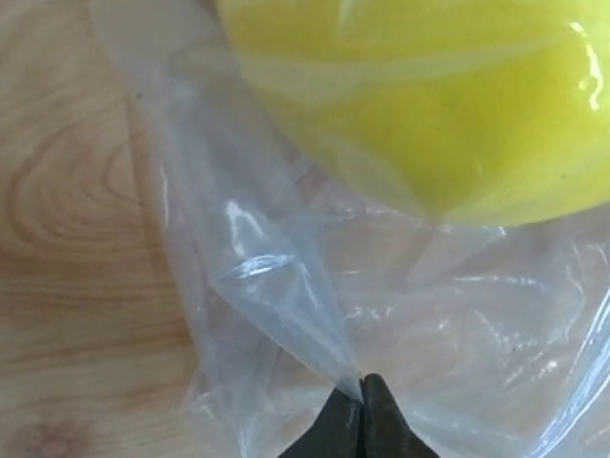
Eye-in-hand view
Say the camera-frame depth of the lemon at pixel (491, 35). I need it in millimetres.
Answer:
~125 mm
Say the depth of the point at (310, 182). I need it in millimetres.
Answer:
~146 mm
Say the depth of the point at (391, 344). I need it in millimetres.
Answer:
~167 mm
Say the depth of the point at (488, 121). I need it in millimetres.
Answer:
~129 mm
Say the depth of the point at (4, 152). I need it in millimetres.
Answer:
~114 mm
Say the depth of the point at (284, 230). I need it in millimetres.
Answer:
~147 mm
